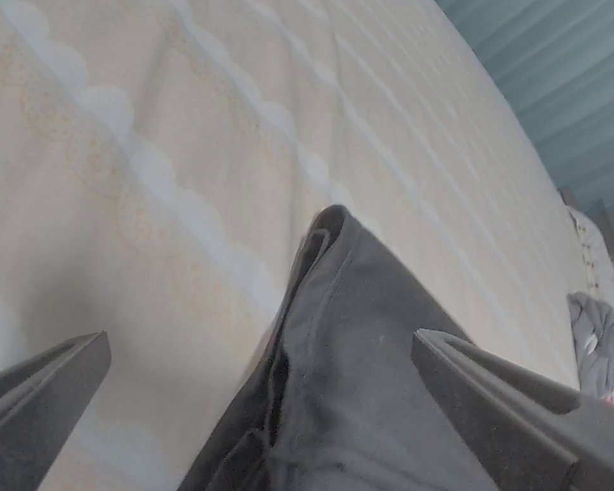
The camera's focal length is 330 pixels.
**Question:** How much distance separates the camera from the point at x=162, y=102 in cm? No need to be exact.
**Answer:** Close to 12cm.

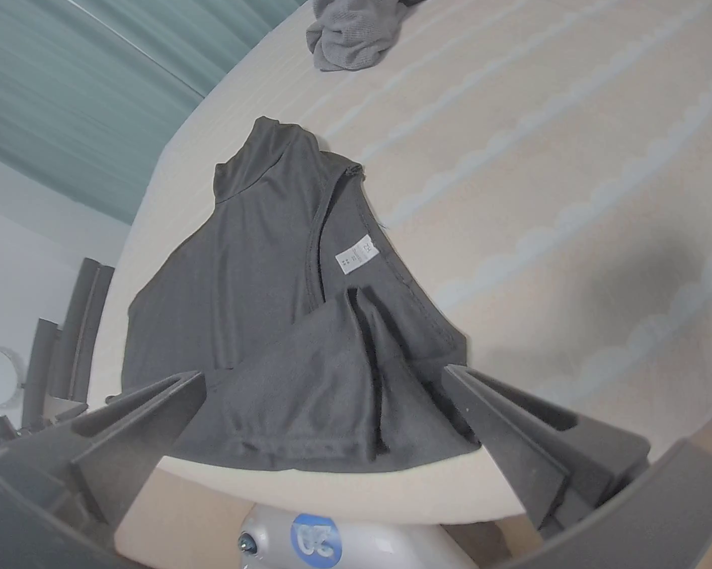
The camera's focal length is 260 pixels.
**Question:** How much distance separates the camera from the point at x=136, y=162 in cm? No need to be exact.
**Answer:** Close to 141cm.

